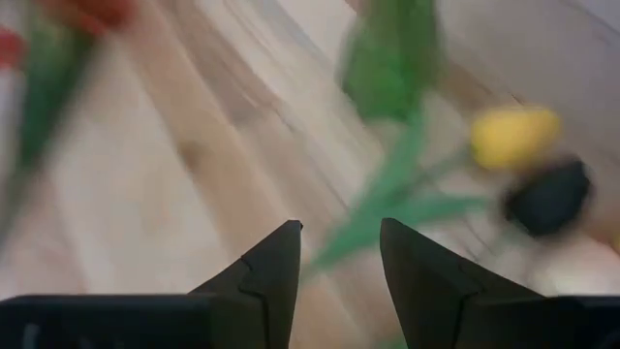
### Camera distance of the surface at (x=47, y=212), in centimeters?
21.7 centimeters.

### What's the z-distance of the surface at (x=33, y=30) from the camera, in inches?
9.4 inches.

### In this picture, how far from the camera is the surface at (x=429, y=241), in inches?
3.3 inches.

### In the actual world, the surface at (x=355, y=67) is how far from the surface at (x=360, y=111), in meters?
0.030 meters.

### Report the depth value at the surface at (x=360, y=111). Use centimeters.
21.9 centimeters.

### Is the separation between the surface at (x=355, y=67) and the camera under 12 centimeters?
No.

